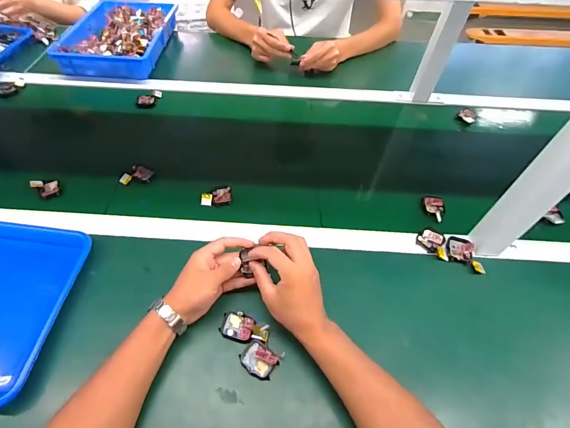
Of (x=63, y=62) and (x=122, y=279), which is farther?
(x=63, y=62)

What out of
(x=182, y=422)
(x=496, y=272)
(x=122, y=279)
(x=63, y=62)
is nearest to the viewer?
(x=182, y=422)

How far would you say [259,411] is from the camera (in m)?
0.422

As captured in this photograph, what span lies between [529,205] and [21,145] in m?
1.125

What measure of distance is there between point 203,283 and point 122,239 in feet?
0.584

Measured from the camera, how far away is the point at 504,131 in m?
0.754

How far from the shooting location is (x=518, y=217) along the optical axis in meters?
0.515

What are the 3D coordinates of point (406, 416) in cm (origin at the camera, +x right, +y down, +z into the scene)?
(12.2, 20.8, 36.5)

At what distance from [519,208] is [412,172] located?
0.461m

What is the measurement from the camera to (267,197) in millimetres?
638

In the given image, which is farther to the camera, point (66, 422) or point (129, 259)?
point (129, 259)

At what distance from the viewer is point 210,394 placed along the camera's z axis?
1.387 feet

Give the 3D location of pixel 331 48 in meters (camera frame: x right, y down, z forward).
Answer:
(0.110, -0.404, 0.838)

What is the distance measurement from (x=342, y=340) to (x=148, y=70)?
0.762 m

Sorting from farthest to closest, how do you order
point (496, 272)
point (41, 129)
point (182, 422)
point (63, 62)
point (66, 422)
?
point (41, 129), point (63, 62), point (496, 272), point (182, 422), point (66, 422)

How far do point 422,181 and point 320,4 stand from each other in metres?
0.594

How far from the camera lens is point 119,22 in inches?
34.03

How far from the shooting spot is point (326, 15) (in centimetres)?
102.6

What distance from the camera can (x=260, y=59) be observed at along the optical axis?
0.875 m

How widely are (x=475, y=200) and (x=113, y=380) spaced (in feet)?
2.738

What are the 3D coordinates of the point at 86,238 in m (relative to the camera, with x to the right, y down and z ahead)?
(-0.310, 0.038, 0.505)

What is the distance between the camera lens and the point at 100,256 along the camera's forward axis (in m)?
0.506
